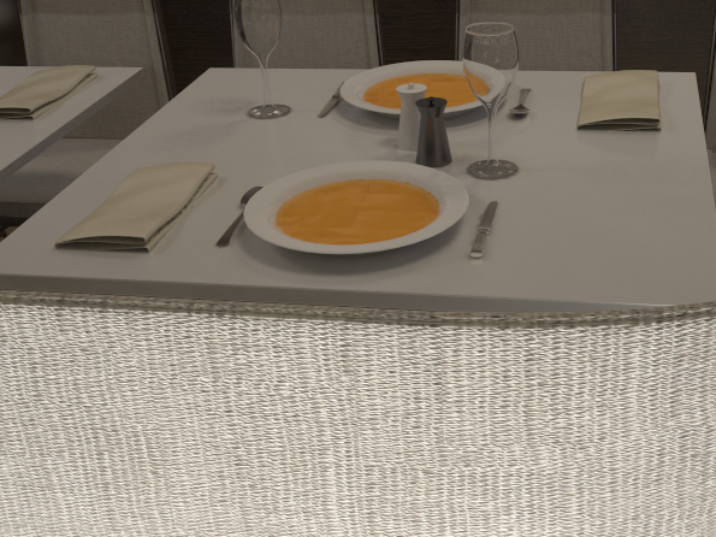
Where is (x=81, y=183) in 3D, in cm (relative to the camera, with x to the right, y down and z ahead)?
(-45, -14, 175)

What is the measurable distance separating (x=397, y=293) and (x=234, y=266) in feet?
0.78

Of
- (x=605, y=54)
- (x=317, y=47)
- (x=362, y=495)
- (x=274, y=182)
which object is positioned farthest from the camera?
(x=317, y=47)

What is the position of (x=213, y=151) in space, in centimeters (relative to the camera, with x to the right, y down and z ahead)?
(-25, -20, 184)

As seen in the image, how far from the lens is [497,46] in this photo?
1.55m

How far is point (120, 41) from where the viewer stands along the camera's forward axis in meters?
2.72

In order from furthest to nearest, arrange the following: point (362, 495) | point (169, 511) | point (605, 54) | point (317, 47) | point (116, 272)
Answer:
1. point (317, 47)
2. point (605, 54)
3. point (116, 272)
4. point (169, 511)
5. point (362, 495)

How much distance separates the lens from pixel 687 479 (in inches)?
25.6

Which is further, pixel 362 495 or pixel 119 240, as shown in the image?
pixel 119 240

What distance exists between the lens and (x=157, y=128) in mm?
1968

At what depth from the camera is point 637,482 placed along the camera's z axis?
65 cm

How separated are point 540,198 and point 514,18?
101cm

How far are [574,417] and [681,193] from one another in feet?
3.30

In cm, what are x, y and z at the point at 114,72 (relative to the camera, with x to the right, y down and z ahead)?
(-52, -42, 231)

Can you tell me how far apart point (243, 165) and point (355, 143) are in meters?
0.20

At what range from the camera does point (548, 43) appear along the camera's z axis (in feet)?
8.06

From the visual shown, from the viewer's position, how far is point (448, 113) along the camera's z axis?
1.89m

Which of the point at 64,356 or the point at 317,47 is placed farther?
the point at 317,47

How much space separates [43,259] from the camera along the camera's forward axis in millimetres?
1509

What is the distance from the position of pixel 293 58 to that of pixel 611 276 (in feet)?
4.80

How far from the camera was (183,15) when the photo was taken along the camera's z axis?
3802 mm

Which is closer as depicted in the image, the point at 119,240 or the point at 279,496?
the point at 279,496

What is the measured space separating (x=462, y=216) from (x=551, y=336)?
936 mm
